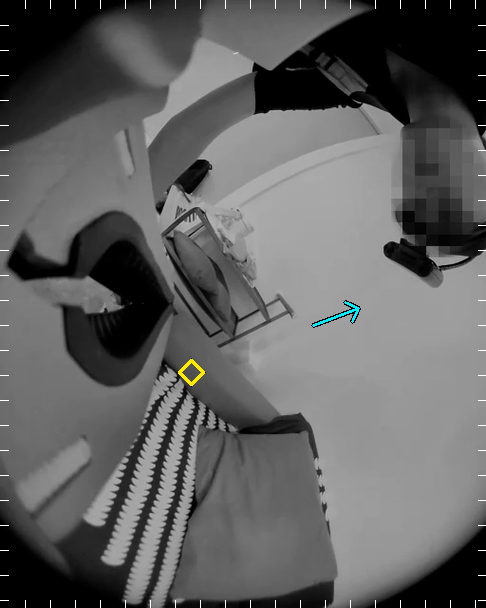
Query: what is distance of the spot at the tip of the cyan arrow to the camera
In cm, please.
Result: 89.7 cm
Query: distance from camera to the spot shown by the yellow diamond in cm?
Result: 37.7 cm
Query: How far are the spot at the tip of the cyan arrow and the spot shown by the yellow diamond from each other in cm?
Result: 112.7 cm
